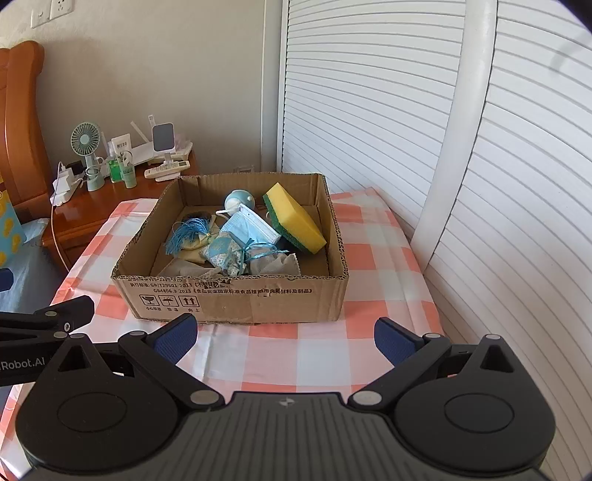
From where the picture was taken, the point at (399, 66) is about 38.2 cm away.
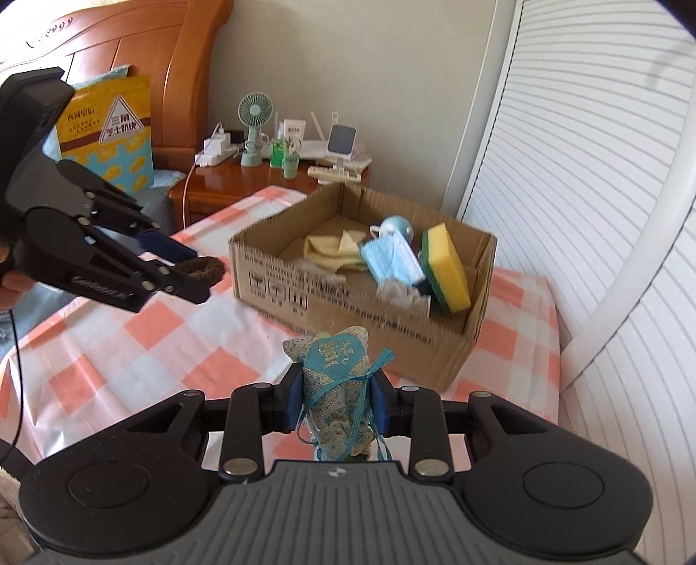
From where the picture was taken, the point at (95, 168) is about 57.5 cm away.
